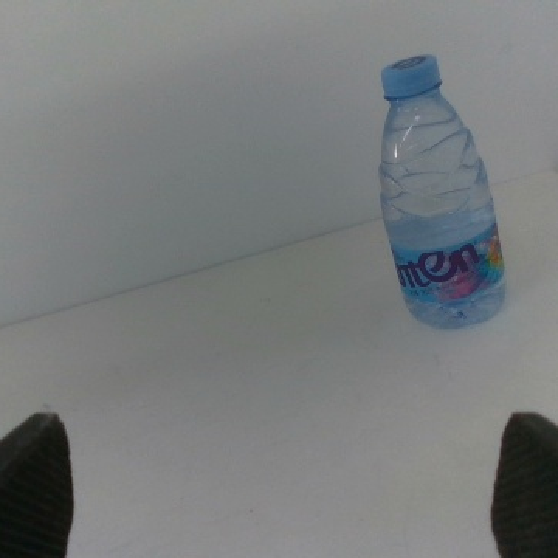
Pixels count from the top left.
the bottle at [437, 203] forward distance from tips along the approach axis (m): 0.291
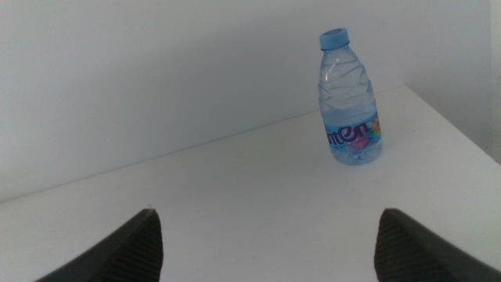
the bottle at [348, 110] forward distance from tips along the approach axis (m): 0.292
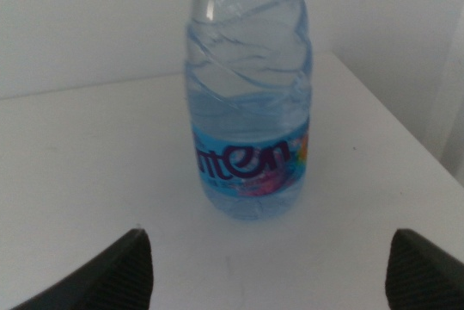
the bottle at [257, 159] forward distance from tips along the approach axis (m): 0.075
